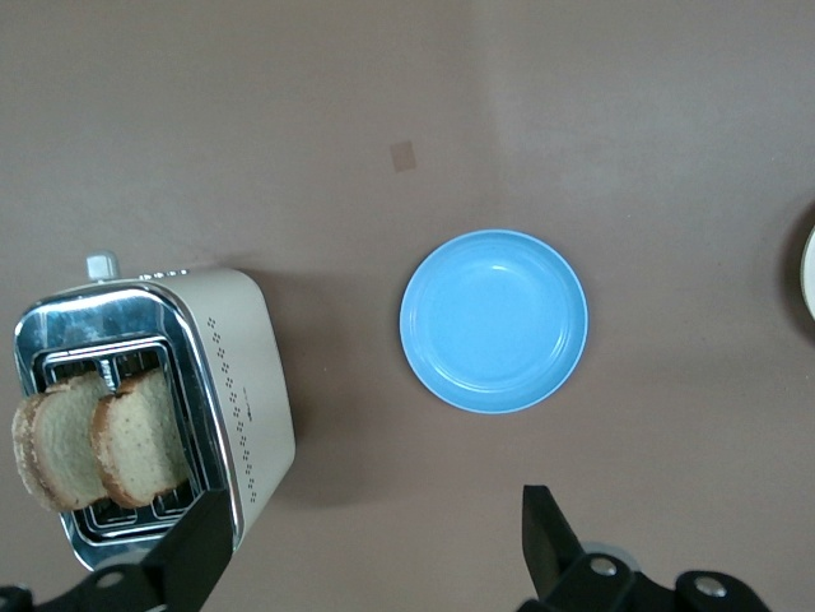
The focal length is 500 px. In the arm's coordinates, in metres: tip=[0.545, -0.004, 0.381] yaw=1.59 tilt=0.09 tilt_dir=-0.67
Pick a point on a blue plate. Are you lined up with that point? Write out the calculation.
Blue plate: pixel (493, 319)
Where the gripper would land: (422, 312)
Offset right in the picture ≈ 0.077 m
Offset up in the picture ≈ -0.009 m
Picture right, in the arm's axes = (cos(yaw), sin(yaw)) = (cos(1.59), sin(1.59)) = (-0.019, 1.000)
Picture up, in the arm's axes = (-sin(yaw), cos(yaw)) = (-1.000, -0.019)
Move = offset right × picture right + offset up × picture up = 0.077 × (-0.019, 1.000) + (-0.009) × (-1.000, -0.019) = (0.008, 0.077) m
New position = tip + move = (0.545, -0.004) + (0.008, 0.077) = (0.553, 0.073) m
Distance to move = √(0.008² + 0.077²) = 0.077 m
Lined up (within 0.02 m)? 0.077 ≥ 0.02, so no
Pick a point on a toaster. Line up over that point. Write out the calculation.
Toaster: pixel (194, 324)
Where the gripper would land: (422, 312)
Offset right in the picture ≈ -0.173 m
Offset up in the picture ≈ 0.019 m, after correcting for the viewing angle (in raw pixels, the point is below the landing spot)
Picture right, in the arm's axes = (cos(yaw), sin(yaw)) = (cos(1.59), sin(1.59)) = (-0.019, 1.000)
Picture up, in the arm's axes = (-sin(yaw), cos(yaw)) = (-1.000, -0.019)
Move = offset right × picture right + offset up × picture up = -0.173 × (-0.019, 1.000) + 0.019 × (-1.000, -0.019) = (-0.016, -0.173) m
New position = tip + move = (0.545, -0.004) + (-0.016, -0.173) = (0.529, -0.177) m
Distance to move = √((-0.016)² + (-0.173)²) = 0.174 m
Lined up already (within 0.02 m)? 0.174 ≥ 0.02, so no
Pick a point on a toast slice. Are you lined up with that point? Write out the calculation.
Toast slice: pixel (134, 430)
Where the gripper would land: (422, 312)
Offset right in the picture ≈ -0.213 m
Offset up in the picture ≈ -0.056 m
Picture right, in the arm's axes = (cos(yaw), sin(yaw)) = (cos(1.59), sin(1.59)) = (-0.019, 1.000)
Picture up, in the arm's axes = (-sin(yaw), cos(yaw)) = (-1.000, -0.019)
Move = offset right × picture right + offset up × picture up = -0.213 × (-0.019, 1.000) + (-0.056) × (-1.000, -0.019) = (0.060, -0.212) m
New position = tip + move = (0.545, -0.004) + (0.060, -0.212) = (0.605, -0.216) m
Distance to move = √(0.060² + (-0.212)²) = 0.220 m
Lined up (within 0.02 m)? 0.220 ≥ 0.02, so no
